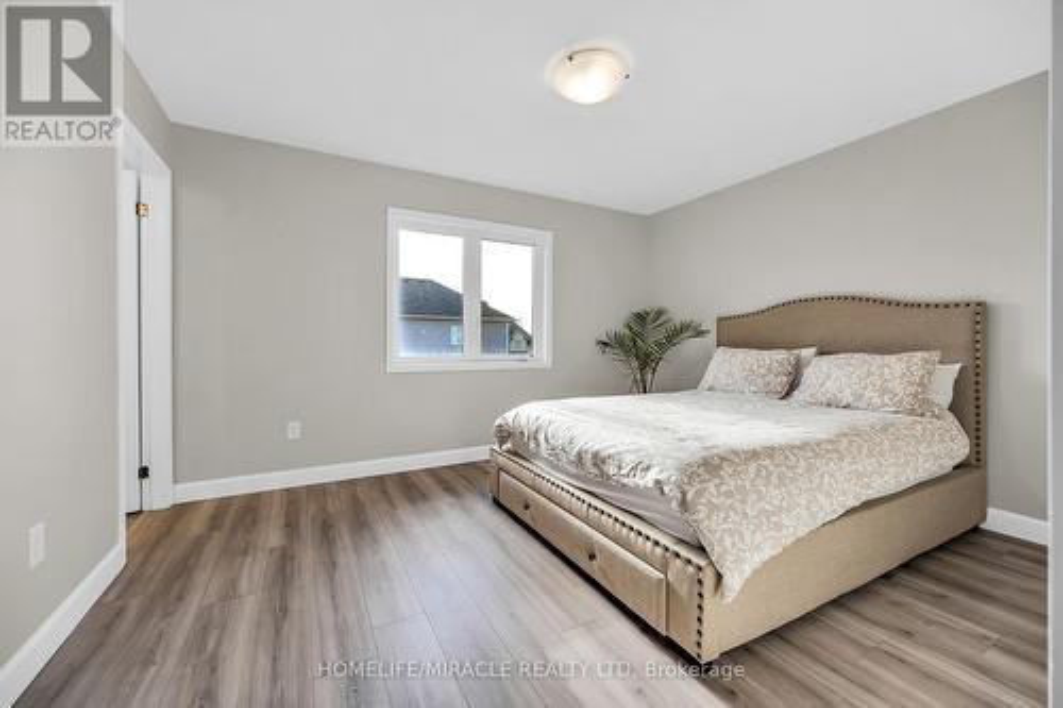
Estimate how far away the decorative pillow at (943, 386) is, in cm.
248.6
